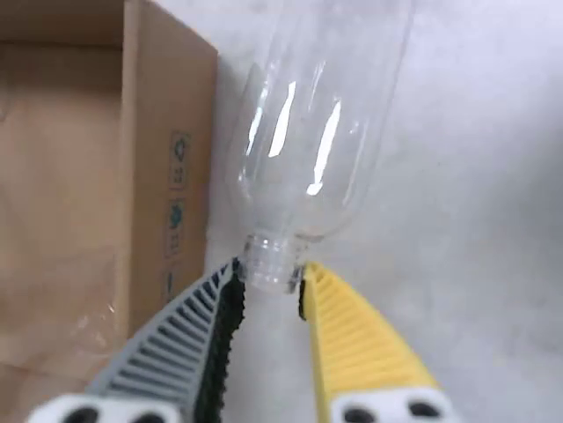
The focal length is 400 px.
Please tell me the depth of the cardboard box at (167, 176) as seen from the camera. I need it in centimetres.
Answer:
13.8 centimetres.
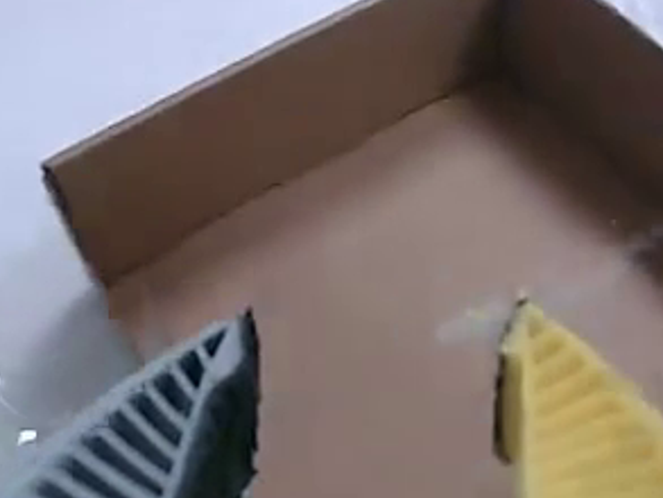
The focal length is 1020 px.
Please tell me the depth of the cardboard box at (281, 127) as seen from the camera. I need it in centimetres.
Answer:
31.4 centimetres.
